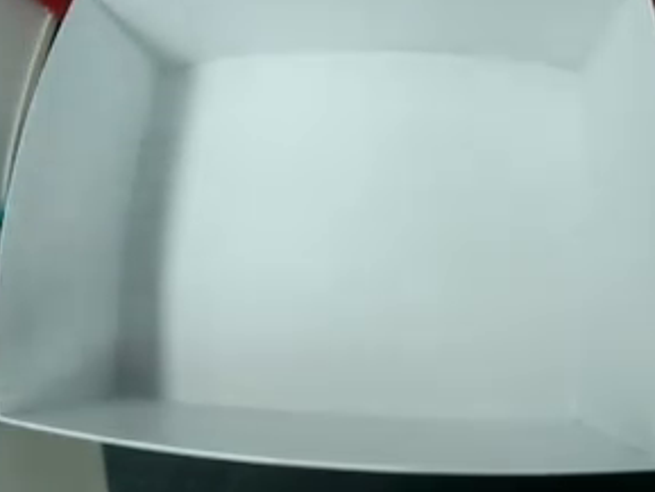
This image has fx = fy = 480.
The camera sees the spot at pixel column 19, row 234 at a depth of 10.4 in.
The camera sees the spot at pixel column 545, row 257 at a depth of 12.9 in.
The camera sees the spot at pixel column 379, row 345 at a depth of 13.2 in.
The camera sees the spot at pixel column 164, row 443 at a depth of 8.4 in.
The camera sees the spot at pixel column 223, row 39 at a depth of 14.9 in.
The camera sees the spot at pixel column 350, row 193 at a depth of 14.2 in.
